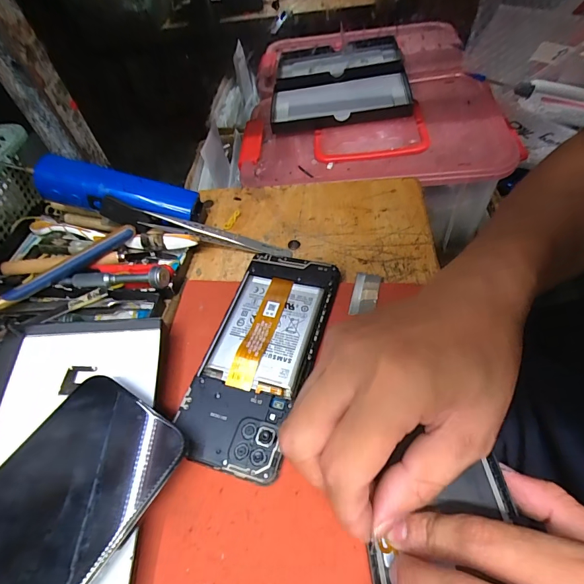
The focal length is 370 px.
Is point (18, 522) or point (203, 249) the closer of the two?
point (18, 522)

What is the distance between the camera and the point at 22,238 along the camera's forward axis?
350 millimetres

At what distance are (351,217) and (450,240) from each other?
21.9cm

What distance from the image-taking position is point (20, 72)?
26.2cm

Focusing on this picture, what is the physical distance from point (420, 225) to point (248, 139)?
0.26m

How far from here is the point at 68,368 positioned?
24.5cm

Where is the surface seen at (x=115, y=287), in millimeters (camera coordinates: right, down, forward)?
(-140, -3, 293)

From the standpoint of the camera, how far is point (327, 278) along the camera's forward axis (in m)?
0.28

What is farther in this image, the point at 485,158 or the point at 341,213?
the point at 485,158

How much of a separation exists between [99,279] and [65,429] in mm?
127

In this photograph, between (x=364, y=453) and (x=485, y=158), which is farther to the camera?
(x=485, y=158)

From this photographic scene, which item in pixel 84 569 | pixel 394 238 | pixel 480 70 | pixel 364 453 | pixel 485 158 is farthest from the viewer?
pixel 480 70

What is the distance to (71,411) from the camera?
0.21m

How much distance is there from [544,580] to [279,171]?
406 millimetres

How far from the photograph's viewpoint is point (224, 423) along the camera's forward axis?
22.4cm

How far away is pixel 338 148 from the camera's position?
1.449 ft

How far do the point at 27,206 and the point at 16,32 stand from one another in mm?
164

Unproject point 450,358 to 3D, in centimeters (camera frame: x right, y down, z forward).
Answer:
(6.7, 2.8, 15.5)

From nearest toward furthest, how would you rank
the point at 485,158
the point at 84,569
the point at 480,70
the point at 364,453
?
the point at 364,453 → the point at 84,569 → the point at 485,158 → the point at 480,70

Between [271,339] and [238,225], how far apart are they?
5.37 inches

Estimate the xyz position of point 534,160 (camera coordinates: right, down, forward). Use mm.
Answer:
(356, -193, 540)

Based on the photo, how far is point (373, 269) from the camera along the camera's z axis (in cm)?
29.7

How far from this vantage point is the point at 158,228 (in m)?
0.32
